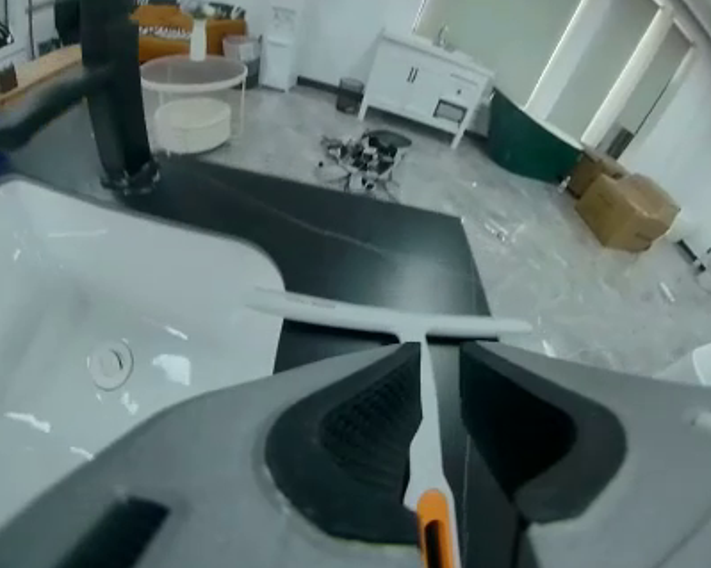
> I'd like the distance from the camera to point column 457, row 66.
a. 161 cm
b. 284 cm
a
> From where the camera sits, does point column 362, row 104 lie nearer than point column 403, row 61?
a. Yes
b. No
b
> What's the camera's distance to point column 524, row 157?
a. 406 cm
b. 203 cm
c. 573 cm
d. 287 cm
b
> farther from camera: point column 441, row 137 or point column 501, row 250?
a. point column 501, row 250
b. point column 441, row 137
b
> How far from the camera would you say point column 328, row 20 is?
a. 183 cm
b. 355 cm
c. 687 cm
a
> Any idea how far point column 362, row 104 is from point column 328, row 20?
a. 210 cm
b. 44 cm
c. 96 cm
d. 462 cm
c
